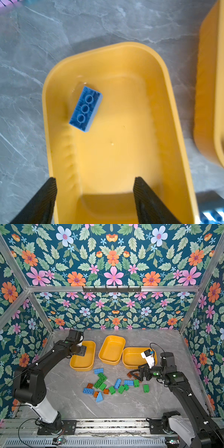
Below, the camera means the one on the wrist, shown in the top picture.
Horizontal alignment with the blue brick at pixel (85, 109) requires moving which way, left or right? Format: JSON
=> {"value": "left"}
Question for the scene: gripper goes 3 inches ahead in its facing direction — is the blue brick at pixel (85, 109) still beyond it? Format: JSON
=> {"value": true}
